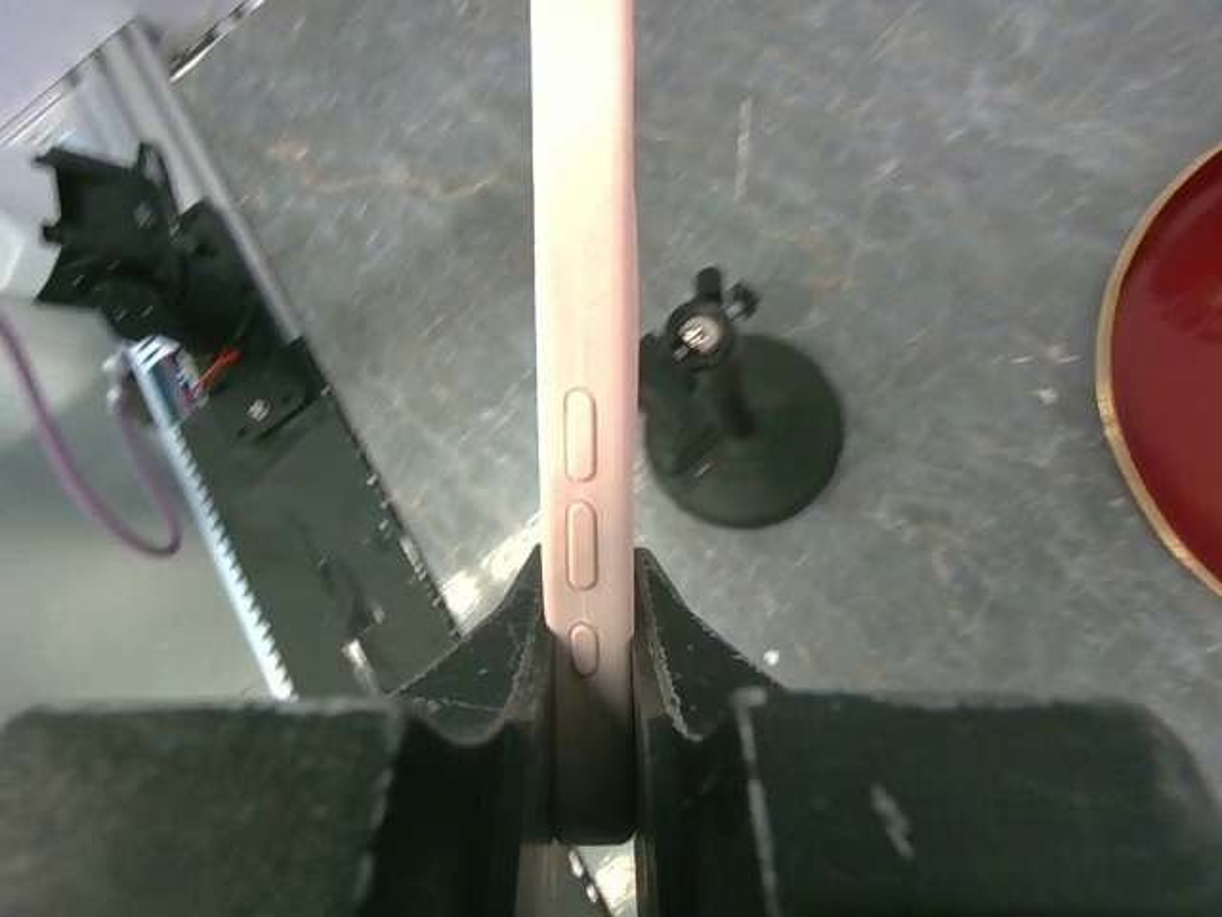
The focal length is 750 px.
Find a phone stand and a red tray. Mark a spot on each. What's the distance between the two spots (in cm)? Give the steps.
Phone stand: pixel (739, 467), depth ≈ 41.4 cm
Red tray: pixel (1159, 325), depth ≈ 38.4 cm
Gap in the image plane ≈ 22.6 cm
Depth gap = 41.4 − 38.4 = 3.0 cm
Total distance = √(gap in the image plane² + depth gap²) = √(22.6² + 3.0²) = 22.8 cm
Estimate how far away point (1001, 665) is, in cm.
37.8
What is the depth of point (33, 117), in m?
0.642
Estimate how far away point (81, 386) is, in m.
0.570
